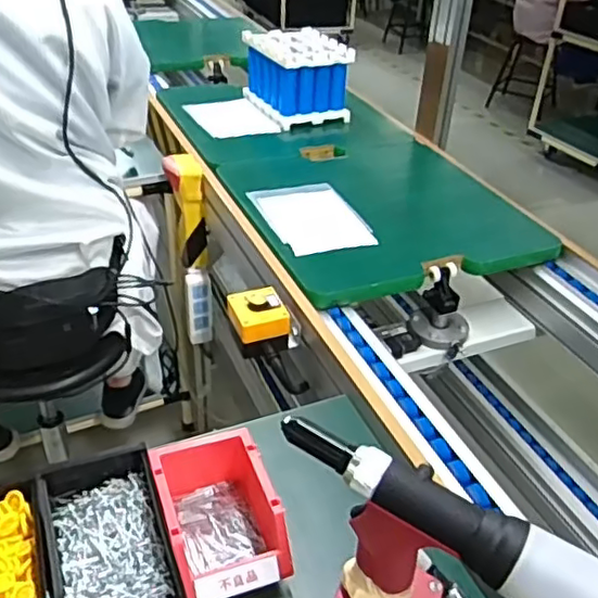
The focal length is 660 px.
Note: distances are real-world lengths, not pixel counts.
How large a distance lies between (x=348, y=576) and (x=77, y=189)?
2.528 feet

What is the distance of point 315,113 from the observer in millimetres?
1534

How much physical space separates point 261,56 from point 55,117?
2.294 feet

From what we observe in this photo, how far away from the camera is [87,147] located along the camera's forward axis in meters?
1.031

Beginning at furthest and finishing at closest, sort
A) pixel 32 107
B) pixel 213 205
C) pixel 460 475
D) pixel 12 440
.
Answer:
1. pixel 12 440
2. pixel 213 205
3. pixel 32 107
4. pixel 460 475

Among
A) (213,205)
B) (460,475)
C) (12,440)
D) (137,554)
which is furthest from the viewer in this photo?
(12,440)

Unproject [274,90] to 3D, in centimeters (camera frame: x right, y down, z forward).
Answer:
(-5.6, -47.3, 153.2)

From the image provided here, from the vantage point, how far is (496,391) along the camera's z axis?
1369 millimetres

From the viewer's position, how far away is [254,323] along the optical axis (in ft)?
3.038

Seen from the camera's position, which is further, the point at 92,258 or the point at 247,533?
the point at 92,258

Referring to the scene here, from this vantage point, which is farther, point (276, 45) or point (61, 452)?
point (276, 45)

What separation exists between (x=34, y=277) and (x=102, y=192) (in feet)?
0.564

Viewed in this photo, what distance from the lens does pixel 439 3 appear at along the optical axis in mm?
1364

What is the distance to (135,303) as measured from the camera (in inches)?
45.35

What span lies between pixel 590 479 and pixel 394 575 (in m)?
0.860

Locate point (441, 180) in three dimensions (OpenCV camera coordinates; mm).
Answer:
(309, -256, 1434)

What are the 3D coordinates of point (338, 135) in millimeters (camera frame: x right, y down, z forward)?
(92, -380, 1552)

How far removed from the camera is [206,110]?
5.233 feet

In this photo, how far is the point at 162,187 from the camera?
1.407m

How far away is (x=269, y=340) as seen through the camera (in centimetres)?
94.8

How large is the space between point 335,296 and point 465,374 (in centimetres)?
53.9

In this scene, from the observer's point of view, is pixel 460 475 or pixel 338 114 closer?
pixel 460 475

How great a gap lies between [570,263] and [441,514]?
81.7 centimetres
